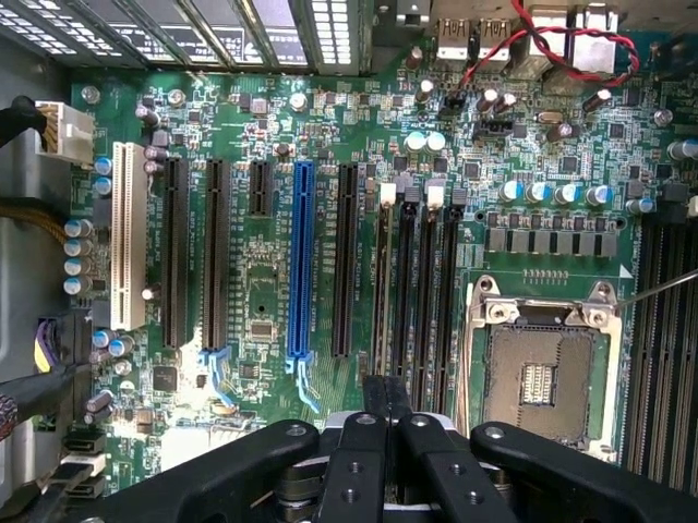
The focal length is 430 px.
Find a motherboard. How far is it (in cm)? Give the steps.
Position in the image: (299, 236)
Edge pixels: (72, 277), (641, 243)
Size in pixels = √((641 − 72)² + (277 − 243)²) = 570 px
Real size ≈ 26.9 cm
Distance from the camera = focal length × real size ÷ size in pixels = 430 × 26.9 ÷ 570 = 20.3 cm
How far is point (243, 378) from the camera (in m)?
0.21
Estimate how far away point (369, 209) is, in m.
0.20
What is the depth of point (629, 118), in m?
0.20
